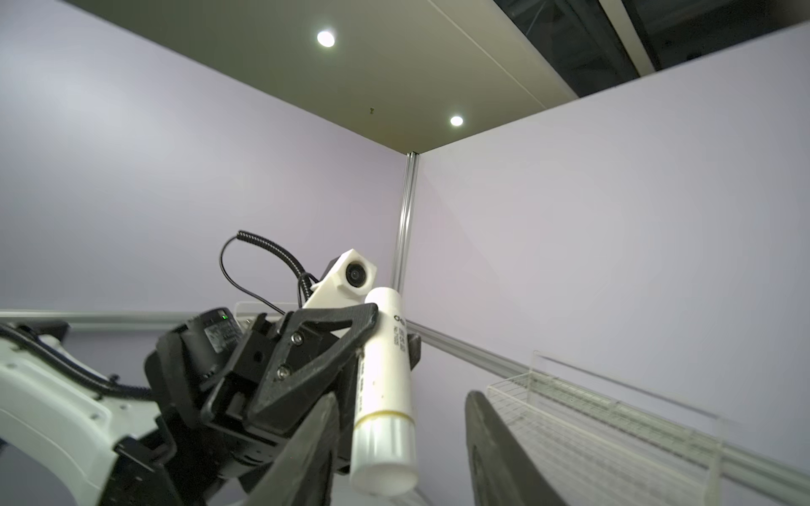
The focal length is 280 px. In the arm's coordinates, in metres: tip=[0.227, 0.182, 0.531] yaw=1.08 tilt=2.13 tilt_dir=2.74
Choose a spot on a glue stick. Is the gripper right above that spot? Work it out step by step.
Glue stick: pixel (384, 395)
Spot straight below the gripper: (394, 460)
Offset right in the image ≈ -0.006 m
Offset up in the image ≈ 0.018 m
Image right, in the arm's axes = (cos(yaw), sin(yaw)) = (cos(1.08), sin(1.08)) = (0.471, 0.882)
Image up, in the arm's axes = (-sin(yaw), cos(yaw)) = (-0.882, 0.471)
Move = offset right × image right + offset up × image up = -0.006 × (0.471, 0.882) + 0.018 × (-0.882, 0.471) = (-0.019, 0.003) m
New position = tip + move = (0.227, 0.182) + (-0.019, 0.003) = (0.208, 0.185) m
Distance to move = √((-0.019)² + 0.003²) = 0.019 m
Lined up (within 0.02 m)? 0.019 < 0.02, so yes
